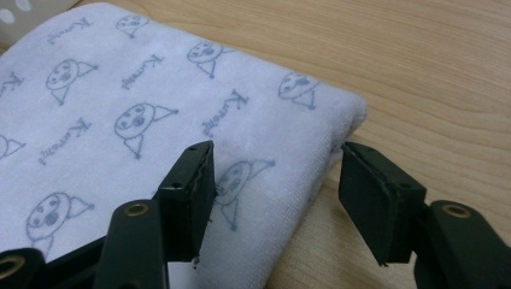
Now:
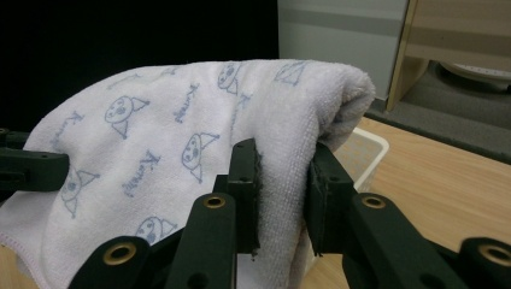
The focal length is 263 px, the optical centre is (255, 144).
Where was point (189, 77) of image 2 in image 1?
moved
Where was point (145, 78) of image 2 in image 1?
moved
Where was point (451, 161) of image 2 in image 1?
out of view
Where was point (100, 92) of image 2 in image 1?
moved
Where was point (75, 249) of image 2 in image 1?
out of view
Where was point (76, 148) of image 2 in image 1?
moved
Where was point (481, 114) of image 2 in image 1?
out of view
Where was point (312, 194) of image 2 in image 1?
on the gripper
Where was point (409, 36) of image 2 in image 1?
out of view
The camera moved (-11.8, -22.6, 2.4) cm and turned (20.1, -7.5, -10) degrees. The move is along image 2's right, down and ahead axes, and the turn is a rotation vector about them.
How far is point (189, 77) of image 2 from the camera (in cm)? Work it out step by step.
Same point in image 1: it moved, so can't triangulate
Depth ≈ 16.3 cm
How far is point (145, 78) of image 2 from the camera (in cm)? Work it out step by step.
Same point in image 1: it moved, so can't triangulate
Depth ≈ 17.4 cm
